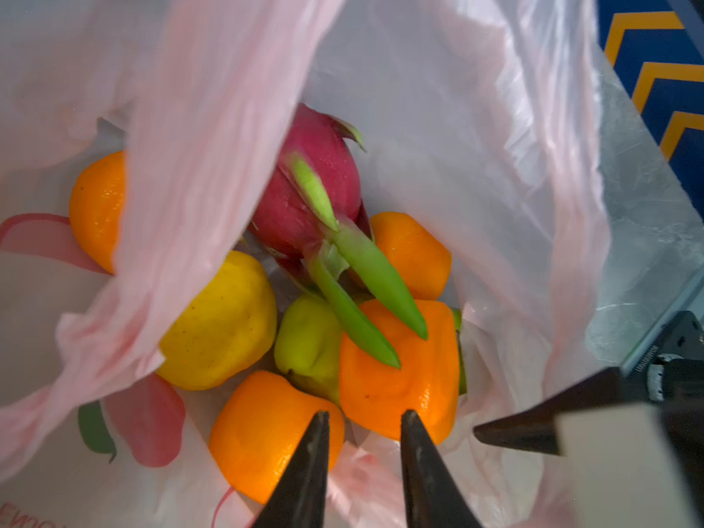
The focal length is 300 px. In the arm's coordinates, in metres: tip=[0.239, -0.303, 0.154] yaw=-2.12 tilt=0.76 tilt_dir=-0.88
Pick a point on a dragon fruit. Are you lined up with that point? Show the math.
Dragon fruit: at (314, 183)
Going straight down, the gripper lands at: (319, 388)
Offset right in the image ~ -0.013 m
Offset up in the image ~ 0.100 m
Image right, in the arm's axes = (cos(yaw), sin(yaw)) = (cos(-2.12), sin(-2.12)) = (-0.522, -0.853)
Image up, in the arm's axes = (-sin(yaw), cos(yaw)) = (0.853, -0.522)
Move = offset right * image right + offset up * image up = -0.013 * (-0.522, -0.853) + 0.100 * (0.853, -0.522) = (0.092, -0.041) m
New position = tip + move = (0.239, -0.303) + (0.092, -0.041) = (0.331, -0.344) m
Length of the move = sqrt(0.092**2 + (-0.041)**2) = 0.101 m
Lined up (within 0.02 m)? 0.101 >= 0.02, so no
